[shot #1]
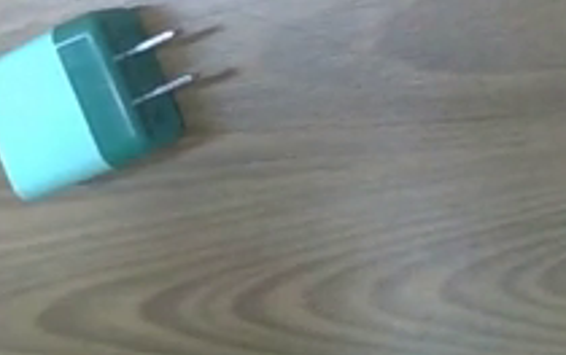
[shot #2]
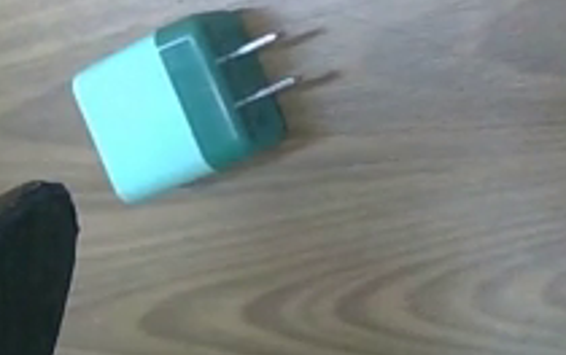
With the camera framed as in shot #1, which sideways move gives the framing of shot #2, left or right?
left

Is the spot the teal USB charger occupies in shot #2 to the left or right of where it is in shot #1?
right

